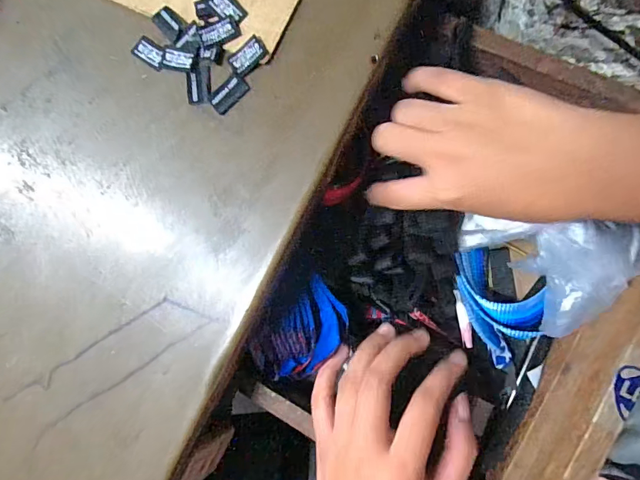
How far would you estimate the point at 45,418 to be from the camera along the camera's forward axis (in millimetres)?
292

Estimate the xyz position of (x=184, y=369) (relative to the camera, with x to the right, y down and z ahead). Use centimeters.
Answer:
(-8.0, 7.9, 26.8)

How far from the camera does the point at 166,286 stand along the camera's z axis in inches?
10.83

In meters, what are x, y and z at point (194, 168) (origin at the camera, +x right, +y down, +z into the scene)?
(-0.076, -0.044, 0.277)

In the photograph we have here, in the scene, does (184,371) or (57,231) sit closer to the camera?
(184,371)

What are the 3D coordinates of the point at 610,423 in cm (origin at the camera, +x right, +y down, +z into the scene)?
(16.2, 10.2, 21.9)

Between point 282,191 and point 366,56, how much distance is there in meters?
0.093

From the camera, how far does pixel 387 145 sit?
0.823 ft

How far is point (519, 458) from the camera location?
0.882 feet

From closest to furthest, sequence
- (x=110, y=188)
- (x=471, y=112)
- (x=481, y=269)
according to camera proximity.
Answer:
(x=471, y=112) → (x=110, y=188) → (x=481, y=269)

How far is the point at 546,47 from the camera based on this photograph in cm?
33.4

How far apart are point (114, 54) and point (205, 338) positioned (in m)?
0.195

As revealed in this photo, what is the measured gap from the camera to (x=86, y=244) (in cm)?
28.9

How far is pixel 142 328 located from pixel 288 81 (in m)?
0.176

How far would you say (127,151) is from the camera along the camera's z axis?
291mm

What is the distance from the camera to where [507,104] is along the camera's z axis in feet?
0.702

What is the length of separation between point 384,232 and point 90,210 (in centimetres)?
19.0

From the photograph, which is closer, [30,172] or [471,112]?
[471,112]

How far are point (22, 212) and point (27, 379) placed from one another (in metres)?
0.108

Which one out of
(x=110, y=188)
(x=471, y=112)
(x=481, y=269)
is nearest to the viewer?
(x=471, y=112)

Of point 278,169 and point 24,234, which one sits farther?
point 24,234

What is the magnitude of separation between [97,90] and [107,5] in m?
0.059

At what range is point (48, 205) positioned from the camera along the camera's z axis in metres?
0.300
